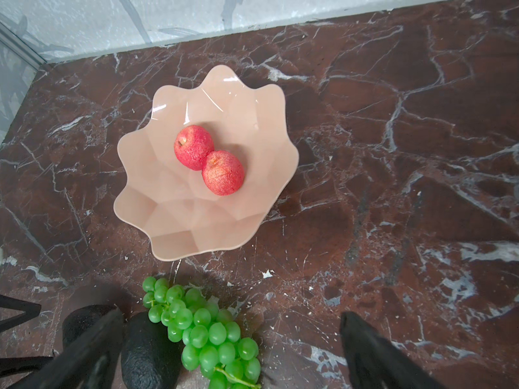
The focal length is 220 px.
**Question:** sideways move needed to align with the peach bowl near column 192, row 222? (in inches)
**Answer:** 2.2 inches left, roughly.

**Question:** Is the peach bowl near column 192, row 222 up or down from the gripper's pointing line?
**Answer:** Shift down.

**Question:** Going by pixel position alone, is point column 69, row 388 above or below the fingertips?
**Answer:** In the frame, point column 69, row 388 is below the fingertips.

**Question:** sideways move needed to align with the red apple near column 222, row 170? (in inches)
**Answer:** 0.5 inches left, roughly.

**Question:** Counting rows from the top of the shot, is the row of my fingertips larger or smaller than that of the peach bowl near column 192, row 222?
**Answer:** The row number is larger for the fingertips.

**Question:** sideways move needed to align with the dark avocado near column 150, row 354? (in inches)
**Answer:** 3.4 inches left, roughly.

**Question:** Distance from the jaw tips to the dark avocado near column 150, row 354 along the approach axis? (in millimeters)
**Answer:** The dark avocado near column 150, row 354: 76 millimeters.

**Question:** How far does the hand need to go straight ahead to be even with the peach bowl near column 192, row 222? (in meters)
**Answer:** 0.196 meters from the fingertips.

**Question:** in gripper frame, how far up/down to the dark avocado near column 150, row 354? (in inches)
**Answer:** Shift 6.3 inches down.

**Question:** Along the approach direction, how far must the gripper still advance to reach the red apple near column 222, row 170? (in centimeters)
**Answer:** Approx. 20.0 centimeters.

